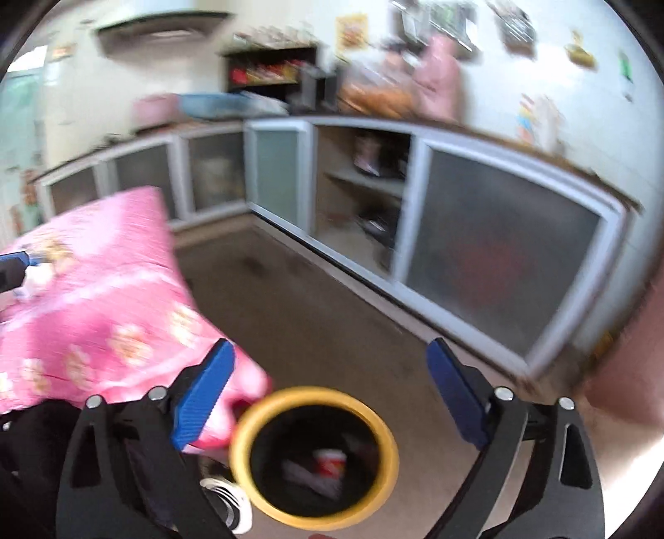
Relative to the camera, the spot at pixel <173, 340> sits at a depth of twenty-seven centimetres.
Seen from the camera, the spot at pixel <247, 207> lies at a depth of one hundred sixty-four centimetres.
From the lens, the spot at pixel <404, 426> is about sixty-three centimetres away.
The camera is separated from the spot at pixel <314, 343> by ninety centimetres.
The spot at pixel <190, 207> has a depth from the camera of one hundred thirty-eight centimetres.
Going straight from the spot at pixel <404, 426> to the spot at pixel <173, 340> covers sixty-six centimetres.
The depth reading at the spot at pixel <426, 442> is fifty-eight centimetres.
